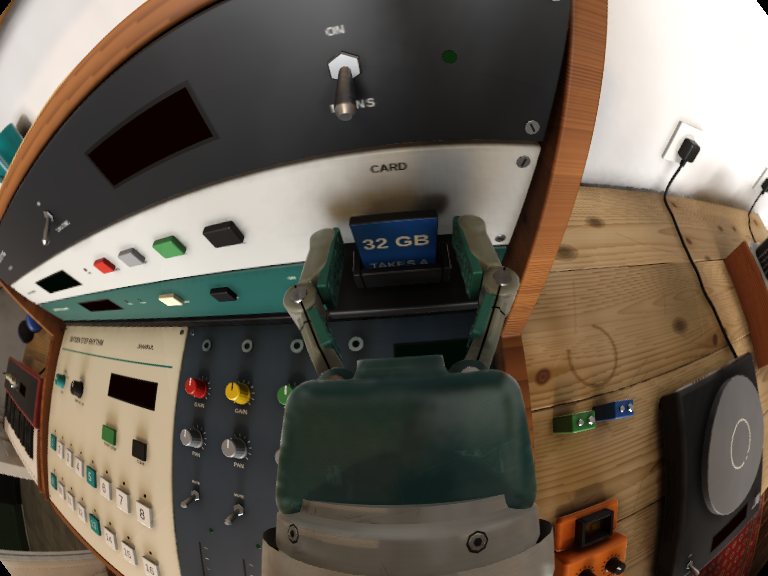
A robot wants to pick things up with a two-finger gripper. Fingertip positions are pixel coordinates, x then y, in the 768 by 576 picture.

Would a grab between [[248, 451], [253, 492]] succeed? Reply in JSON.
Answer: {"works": false, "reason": "finger_hits_object"}

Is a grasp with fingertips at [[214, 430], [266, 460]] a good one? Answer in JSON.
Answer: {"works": true}

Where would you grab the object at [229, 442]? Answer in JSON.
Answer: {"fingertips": [[236, 427], [240, 468]]}

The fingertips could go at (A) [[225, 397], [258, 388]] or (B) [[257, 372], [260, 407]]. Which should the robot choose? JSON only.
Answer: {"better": "A", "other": "misses"}

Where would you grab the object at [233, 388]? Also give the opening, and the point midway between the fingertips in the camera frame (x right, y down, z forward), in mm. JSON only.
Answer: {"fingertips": [[237, 412], [246, 373]], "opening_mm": 38, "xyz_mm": [-131, 96, 226]}

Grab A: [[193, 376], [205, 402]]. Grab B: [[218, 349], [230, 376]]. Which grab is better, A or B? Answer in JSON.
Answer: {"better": "A", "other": "misses"}

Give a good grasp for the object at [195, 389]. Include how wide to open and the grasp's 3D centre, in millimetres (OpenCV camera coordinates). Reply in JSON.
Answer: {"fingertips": [[196, 406], [203, 369]], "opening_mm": 40, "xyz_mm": [-185, 101, 231]}

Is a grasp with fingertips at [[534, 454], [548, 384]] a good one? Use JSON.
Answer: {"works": false, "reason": "misses"}

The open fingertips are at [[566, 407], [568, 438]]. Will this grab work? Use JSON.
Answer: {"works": true}

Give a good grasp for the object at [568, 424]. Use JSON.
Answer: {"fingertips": [[568, 403], [571, 441]]}

